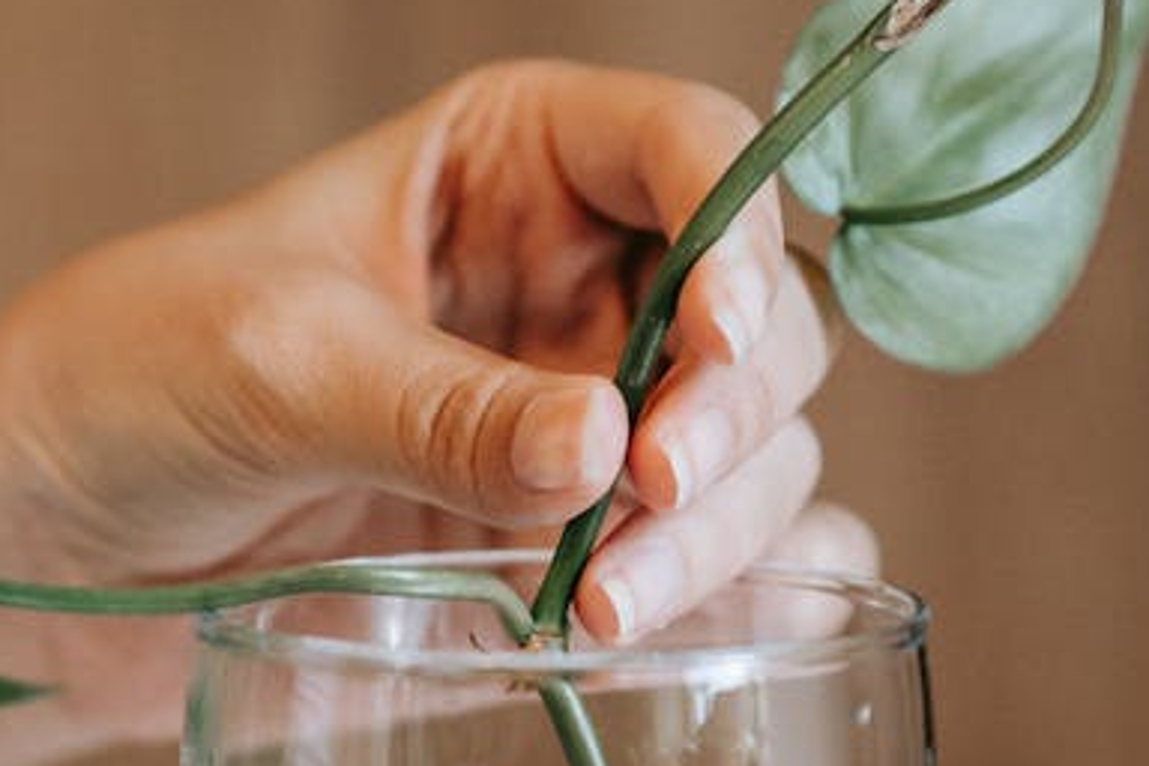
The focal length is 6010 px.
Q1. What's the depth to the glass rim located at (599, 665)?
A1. 60.8 cm

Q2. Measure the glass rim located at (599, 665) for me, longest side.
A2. 7.6 cm

